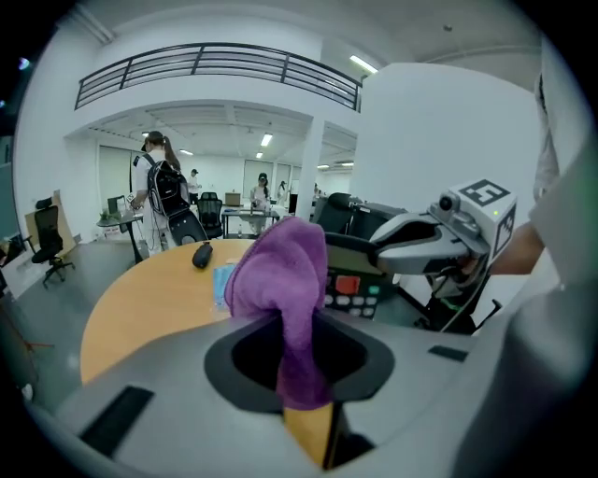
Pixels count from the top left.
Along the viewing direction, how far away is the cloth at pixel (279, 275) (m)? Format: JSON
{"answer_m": 0.10}
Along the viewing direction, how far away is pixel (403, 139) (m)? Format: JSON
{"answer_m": 1.44}
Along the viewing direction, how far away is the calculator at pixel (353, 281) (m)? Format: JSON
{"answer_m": 0.13}
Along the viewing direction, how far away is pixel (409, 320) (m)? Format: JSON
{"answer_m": 1.18}
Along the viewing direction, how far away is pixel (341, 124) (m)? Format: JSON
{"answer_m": 2.03}
